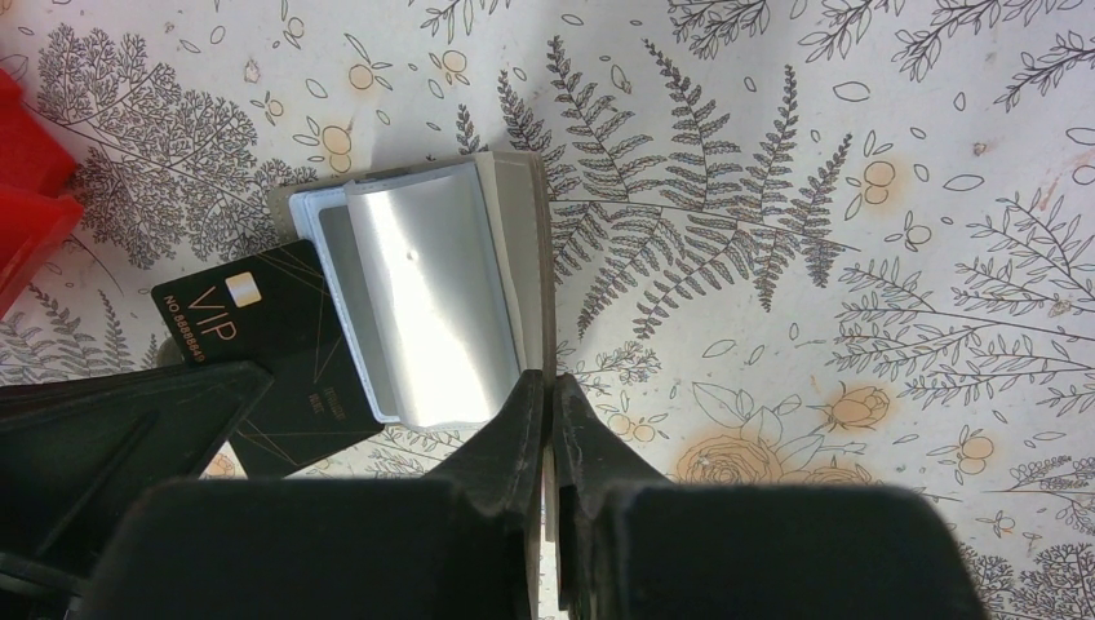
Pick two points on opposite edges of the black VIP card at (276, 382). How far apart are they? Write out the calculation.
Real size ≈ 8.1 cm
Edges: (230, 264), (308, 464)
Apparent size = √((308 - 230)² + (464 - 264)²) = 215 px
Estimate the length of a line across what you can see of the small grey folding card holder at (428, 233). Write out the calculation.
Real size ≈ 9.1 cm
Edges: (402, 169), (447, 426)
Apparent size = √((447 - 402)² + (426 - 169)²) = 261 px
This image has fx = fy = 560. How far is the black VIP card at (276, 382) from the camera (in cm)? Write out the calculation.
Distance = focal length · real size / apparent size = 560 · 8.1 / 215 = 21.1 cm
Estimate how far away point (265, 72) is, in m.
0.193
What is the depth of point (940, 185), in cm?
17.1
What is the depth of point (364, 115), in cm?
19.3
